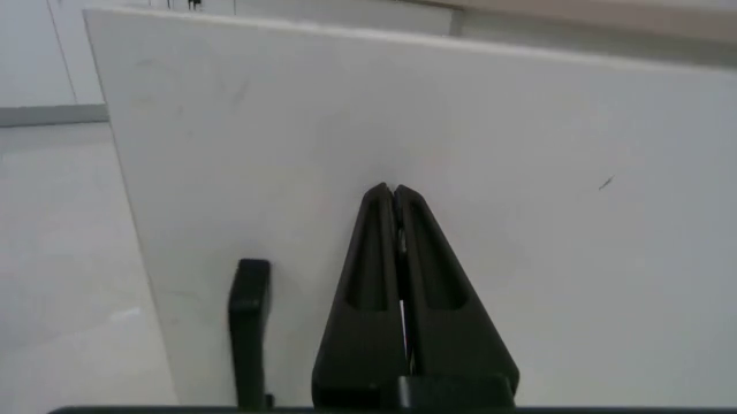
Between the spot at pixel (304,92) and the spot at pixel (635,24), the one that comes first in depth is the spot at pixel (304,92).
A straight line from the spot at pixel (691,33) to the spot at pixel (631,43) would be 4 cm long.
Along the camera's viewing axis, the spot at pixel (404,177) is 12 cm out.
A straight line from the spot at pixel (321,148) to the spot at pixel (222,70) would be 4 cm long.
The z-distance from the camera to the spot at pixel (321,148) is 12 cm.
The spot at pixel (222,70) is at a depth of 11 cm.
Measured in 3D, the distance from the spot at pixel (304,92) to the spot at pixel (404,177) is 4 cm.
